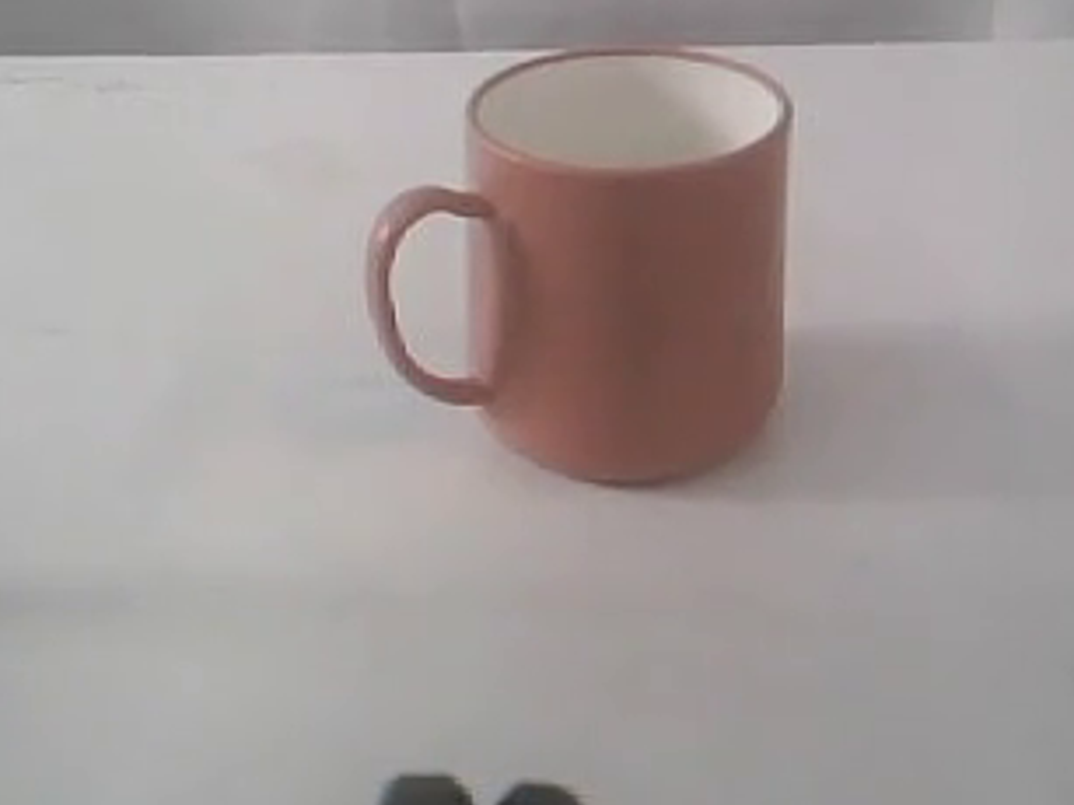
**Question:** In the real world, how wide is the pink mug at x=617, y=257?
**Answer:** 10.6 cm

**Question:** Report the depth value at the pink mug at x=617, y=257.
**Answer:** 41.4 cm

